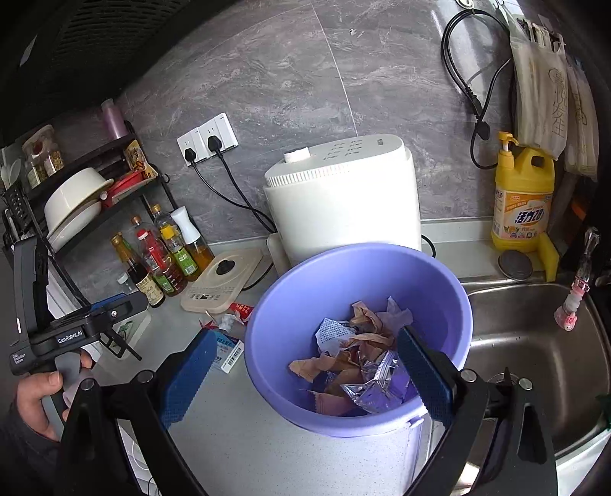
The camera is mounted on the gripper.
From where the picture was taken, point (308, 117) is about 402 mm away.
As far as I can tell, point (440, 408) is 60 mm from the camera.
The camera sees point (204, 354) at a depth of 95 mm.
The scene depth at point (430, 170) is 394 mm.
Measured from the camera, point (383, 128) is 376 mm away.
The depth of point (493, 287) is 325 mm.
The picture puts point (360, 306) at a depth of 280 mm.
Point (440, 408) and point (360, 306) sit about 221 mm from each other.
